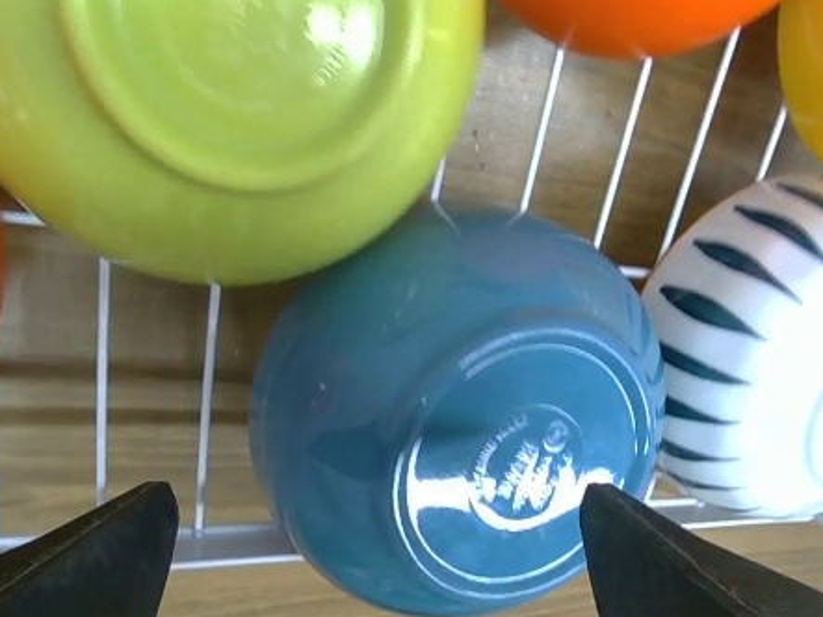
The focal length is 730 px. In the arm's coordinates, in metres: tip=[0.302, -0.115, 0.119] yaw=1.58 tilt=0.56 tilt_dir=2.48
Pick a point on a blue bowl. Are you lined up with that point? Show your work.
Blue bowl: pixel (459, 419)
Going straight down, the gripper lands at: (357, 471)
Gap right in the picture ≈ 0.022 m
Gap up in the picture ≈ 0.011 m
Picture right, in the arm's axes = (cos(yaw), sin(yaw)) = (cos(1.58), sin(1.58)) = (-0.009, 1.000)
Picture up, in the arm's axes = (-sin(yaw), cos(yaw)) = (-1.000, -0.009)
Move = gap right * picture right + gap up * picture up = 0.022 * (-0.009, 1.000) + 0.011 * (-1.000, -0.009) = (-0.011, 0.022) m
Target = tip + move = (0.302, -0.115) + (-0.011, 0.022) = (0.291, -0.093) m
Length of the move = sqrt((-0.011)^2 + 0.022^2) = 0.025 m
Lined up (within 0.02 m)? 0.025 >= 0.02, so no
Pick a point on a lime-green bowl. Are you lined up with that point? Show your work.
Lime-green bowl: pixel (197, 99)
Going straight down, the gripper lands at: (357, 471)
Gap right in the picture ≈ -0.026 m
Gap up in the picture ≈ 0.076 m
Picture right, in the arm's axes = (cos(yaw), sin(yaw)) = (cos(1.58), sin(1.58)) = (-0.009, 1.000)
Picture up, in the arm's axes = (-sin(yaw), cos(yaw)) = (-1.000, -0.009)
Move = gap right * picture right + gap up * picture up = -0.026 * (-0.009, 1.000) + 0.076 * (-1.000, -0.009) = (-0.076, -0.027) m
Target = tip + move = (0.302, -0.115) + (-0.076, -0.027) = (0.226, -0.142) m
Length of the move = sqrt((-0.076)^2 + (-0.027)^2) = 0.081 m
Lined up (within 0.02 m)? 0.081 >= 0.02, so no
